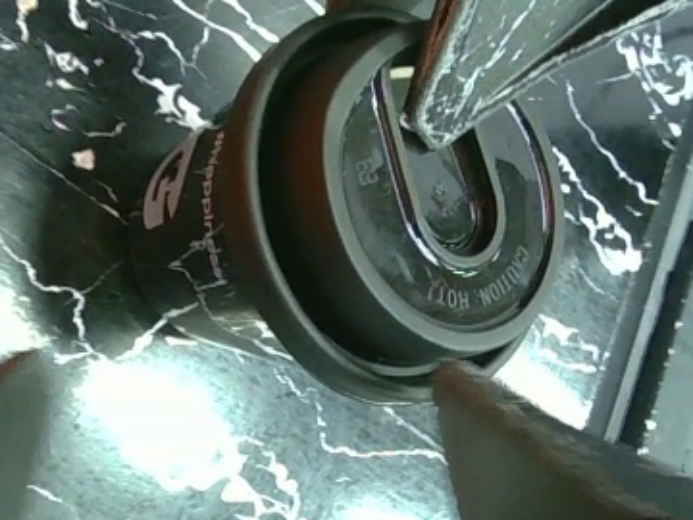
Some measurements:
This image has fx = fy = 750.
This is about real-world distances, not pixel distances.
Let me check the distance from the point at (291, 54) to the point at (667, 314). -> Close to 33.1 centimeters.
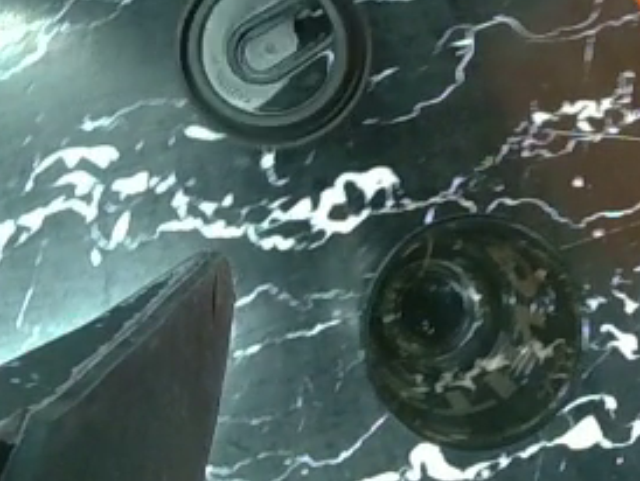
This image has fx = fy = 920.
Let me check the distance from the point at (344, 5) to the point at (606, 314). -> Close to 19.6 centimeters.
